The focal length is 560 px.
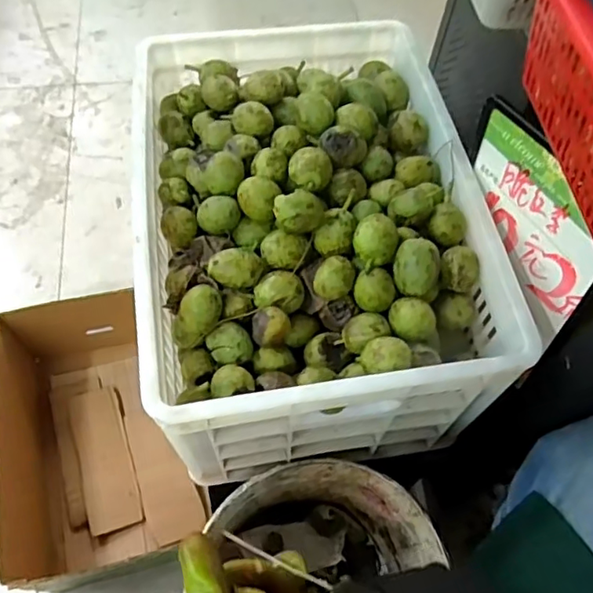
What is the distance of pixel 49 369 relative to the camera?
105.4 centimetres

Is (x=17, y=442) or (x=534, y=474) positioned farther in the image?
(x=17, y=442)

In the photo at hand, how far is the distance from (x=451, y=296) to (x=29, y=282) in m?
0.898

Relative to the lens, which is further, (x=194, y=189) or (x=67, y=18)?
(x=67, y=18)

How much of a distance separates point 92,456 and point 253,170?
62.5 centimetres

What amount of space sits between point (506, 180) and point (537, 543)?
0.359 meters

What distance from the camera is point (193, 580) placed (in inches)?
14.68

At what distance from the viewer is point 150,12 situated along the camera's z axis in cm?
160.0

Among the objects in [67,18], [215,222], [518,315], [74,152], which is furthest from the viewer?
[67,18]

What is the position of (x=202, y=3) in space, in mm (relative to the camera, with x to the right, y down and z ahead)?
(-267, -834, 1596)

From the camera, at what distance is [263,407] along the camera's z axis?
0.502 meters

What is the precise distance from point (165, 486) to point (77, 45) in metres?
1.213

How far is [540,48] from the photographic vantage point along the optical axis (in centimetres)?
40.4

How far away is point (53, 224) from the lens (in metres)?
1.229

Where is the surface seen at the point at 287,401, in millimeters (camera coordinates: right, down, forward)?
(-8, 94, 502)

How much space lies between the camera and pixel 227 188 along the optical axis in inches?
24.31

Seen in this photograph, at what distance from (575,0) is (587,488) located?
16.10 inches

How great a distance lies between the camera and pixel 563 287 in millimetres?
569

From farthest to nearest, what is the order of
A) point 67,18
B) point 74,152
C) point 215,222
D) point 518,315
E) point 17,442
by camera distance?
point 67,18 > point 74,152 > point 17,442 > point 215,222 > point 518,315

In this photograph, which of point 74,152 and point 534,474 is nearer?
point 534,474

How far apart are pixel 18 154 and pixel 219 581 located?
123.0 centimetres

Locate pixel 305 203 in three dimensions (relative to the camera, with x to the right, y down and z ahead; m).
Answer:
(0.009, -0.093, 0.563)

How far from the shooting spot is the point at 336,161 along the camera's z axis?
2.091 ft
